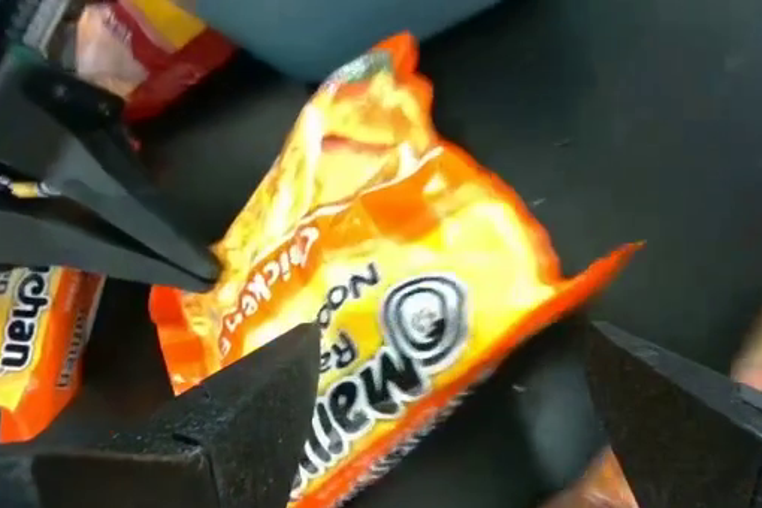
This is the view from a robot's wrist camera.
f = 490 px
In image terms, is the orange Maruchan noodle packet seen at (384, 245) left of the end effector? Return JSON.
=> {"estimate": true}
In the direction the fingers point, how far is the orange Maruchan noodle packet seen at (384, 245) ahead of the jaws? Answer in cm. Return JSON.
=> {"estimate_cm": 2.7}
